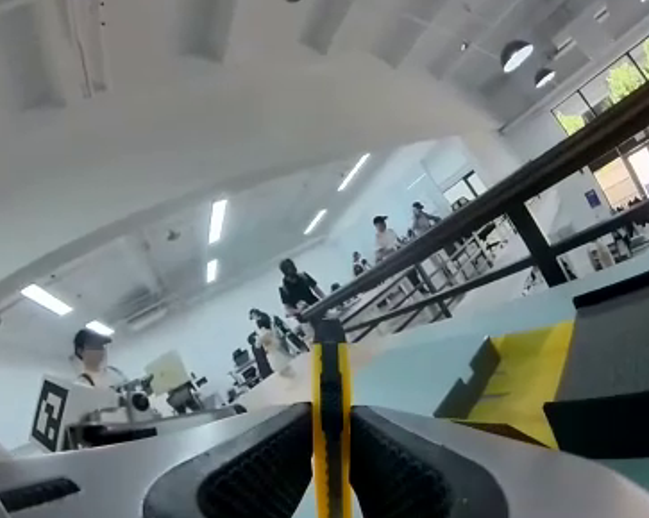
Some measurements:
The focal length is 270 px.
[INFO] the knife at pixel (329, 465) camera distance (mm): 89
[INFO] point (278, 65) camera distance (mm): 2627
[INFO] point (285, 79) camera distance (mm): 2650
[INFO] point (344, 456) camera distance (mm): 90
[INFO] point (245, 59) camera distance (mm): 2472
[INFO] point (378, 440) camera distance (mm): 76
